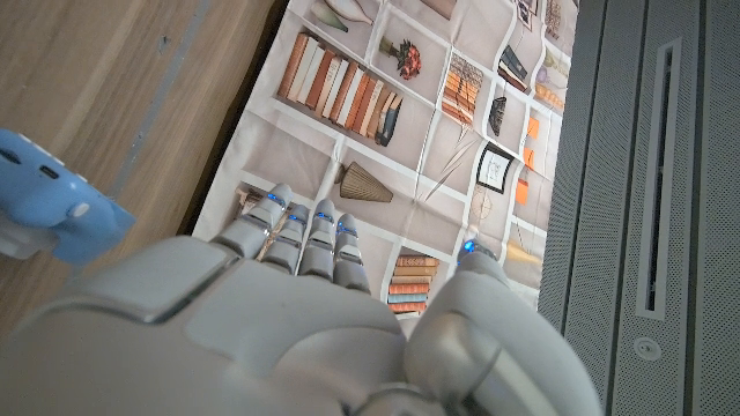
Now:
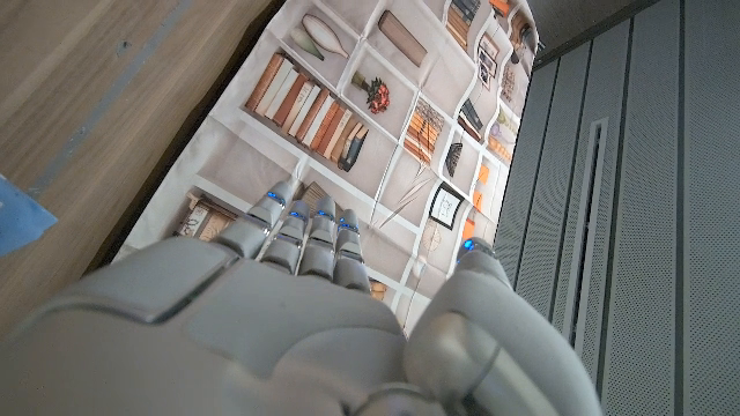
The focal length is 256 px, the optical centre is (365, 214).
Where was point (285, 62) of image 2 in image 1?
[310, 41]
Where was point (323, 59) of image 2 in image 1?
[347, 30]
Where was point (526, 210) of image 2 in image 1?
[581, 164]
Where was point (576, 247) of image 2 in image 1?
[648, 197]
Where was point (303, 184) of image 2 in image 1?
[343, 165]
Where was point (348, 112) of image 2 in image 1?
[379, 83]
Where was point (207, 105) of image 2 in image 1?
[242, 99]
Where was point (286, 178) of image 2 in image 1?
[326, 161]
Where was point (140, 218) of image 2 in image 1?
[199, 218]
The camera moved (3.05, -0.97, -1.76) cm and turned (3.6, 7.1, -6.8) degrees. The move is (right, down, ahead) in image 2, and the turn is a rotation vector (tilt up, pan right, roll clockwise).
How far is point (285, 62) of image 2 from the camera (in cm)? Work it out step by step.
Same point in image 1: (310, 41)
Lens distortion: small, but non-square pixels can throw off triangulation
Depth by eye ≈ 54.9 cm
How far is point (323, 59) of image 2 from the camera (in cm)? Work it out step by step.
Same point in image 1: (347, 30)
Lens distortion: small, but non-square pixels can throw off triangulation
Depth by eye ≈ 60.6 cm
